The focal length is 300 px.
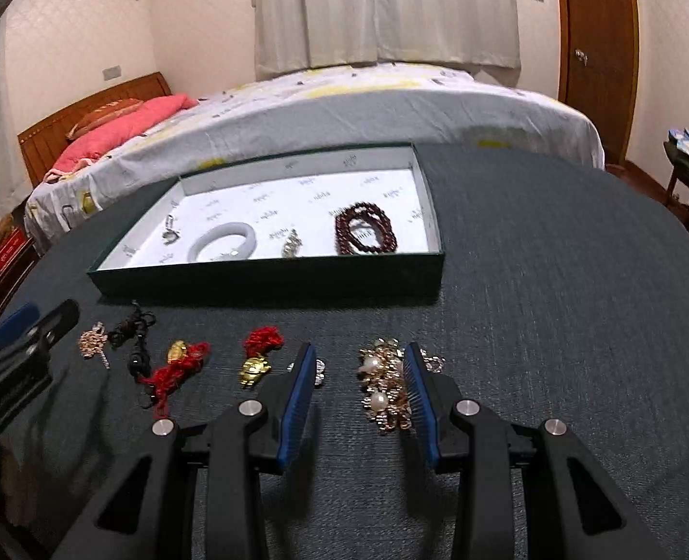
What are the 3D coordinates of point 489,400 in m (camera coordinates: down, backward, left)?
(0.062, -0.129, -0.073)

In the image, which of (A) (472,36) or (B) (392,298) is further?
(A) (472,36)

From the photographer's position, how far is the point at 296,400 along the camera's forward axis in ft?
0.277

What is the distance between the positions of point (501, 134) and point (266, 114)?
1.486ft

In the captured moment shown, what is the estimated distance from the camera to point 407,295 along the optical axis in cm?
19.0

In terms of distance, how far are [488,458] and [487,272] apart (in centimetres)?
16.5

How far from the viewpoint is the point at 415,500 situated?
0.101 m

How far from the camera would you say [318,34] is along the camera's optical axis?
1319 millimetres

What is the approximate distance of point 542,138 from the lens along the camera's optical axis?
431 millimetres

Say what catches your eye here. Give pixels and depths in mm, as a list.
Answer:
- dark green table (554, 267): 190 mm
- green tray (274, 276): 186 mm

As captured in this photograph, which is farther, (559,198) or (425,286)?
(559,198)

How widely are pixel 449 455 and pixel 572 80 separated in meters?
2.337

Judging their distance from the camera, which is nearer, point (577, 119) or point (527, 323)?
point (527, 323)

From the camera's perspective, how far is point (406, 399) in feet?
0.423

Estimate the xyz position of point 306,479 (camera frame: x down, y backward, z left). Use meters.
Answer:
(0.092, -0.115, 0.019)

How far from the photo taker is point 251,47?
1456 millimetres

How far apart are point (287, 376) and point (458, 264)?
0.158 metres

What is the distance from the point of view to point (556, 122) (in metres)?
0.406
